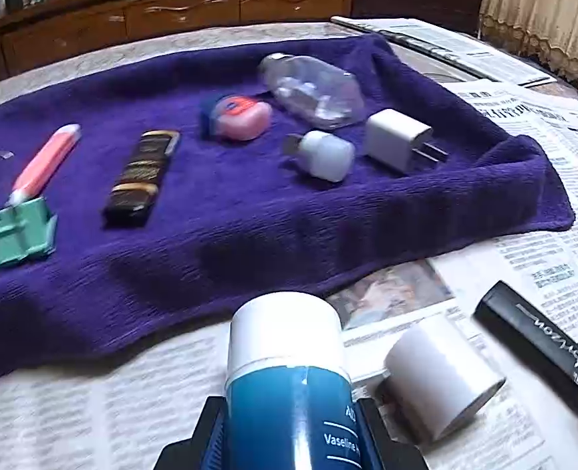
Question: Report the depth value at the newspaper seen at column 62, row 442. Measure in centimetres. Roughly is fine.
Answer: The camera is 11 cm from the newspaper seen at column 62, row 442.

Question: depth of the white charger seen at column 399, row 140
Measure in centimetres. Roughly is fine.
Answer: The white charger seen at column 399, row 140 sits about 22 cm away.

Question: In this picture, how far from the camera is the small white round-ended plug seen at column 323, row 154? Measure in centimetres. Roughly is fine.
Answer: The depth is 20 cm.

